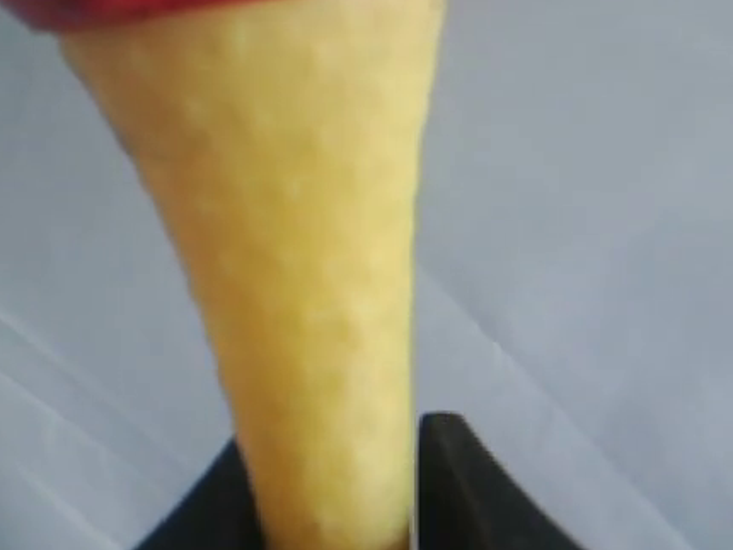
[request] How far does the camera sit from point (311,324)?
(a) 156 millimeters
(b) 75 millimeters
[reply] b
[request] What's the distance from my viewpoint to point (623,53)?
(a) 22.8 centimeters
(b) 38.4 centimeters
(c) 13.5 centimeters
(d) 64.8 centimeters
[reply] b
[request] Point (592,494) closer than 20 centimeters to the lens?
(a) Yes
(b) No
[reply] b
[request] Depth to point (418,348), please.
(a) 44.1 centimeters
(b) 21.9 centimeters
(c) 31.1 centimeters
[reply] a
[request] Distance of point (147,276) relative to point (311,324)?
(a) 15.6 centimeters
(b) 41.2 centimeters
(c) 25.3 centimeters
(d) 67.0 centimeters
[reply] b
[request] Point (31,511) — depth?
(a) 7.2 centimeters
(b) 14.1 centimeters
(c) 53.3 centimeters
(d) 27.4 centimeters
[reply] c
